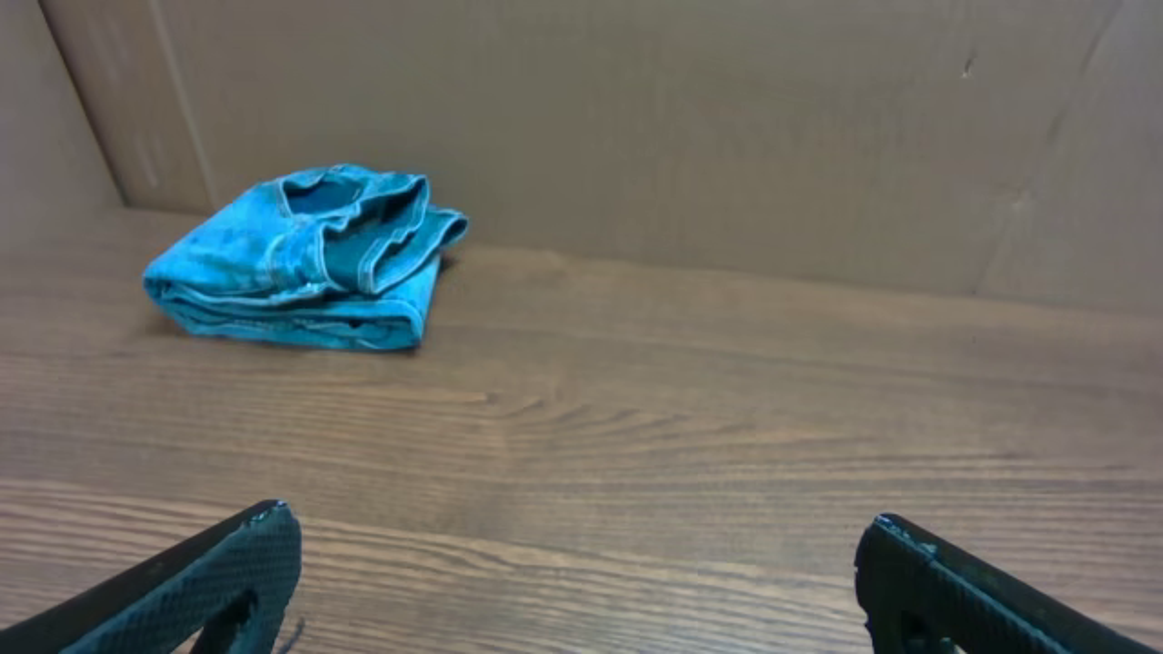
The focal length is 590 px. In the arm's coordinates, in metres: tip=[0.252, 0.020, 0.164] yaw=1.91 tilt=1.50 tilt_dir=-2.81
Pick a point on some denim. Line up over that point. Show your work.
Denim: at (309, 266)
Going straight down, the gripper lands: below the picture
Offset right in the picture: about -0.183 m
Offset up in the picture: about 0.308 m
Picture right, in the arm's axes = (cos(yaw), sin(yaw)) = (cos(1.91), sin(1.91)) = (-0.333, 0.943)
Picture up, in the arm's axes = (-sin(yaw), cos(yaw)) = (-0.943, -0.333)
Move = offset right * picture right + offset up * picture up = -0.183 * (-0.333, 0.943) + 0.308 * (-0.943, -0.333) = (-0.230, -0.275) m
New position = tip + move = (0.252, 0.020) + (-0.230, -0.275) = (0.022, -0.255) m
Distance to move = sqrt((-0.230)^2 + (-0.275)^2) = 0.359 m
Already lined up (within 0.02 m)? 0.359 >= 0.02, so no
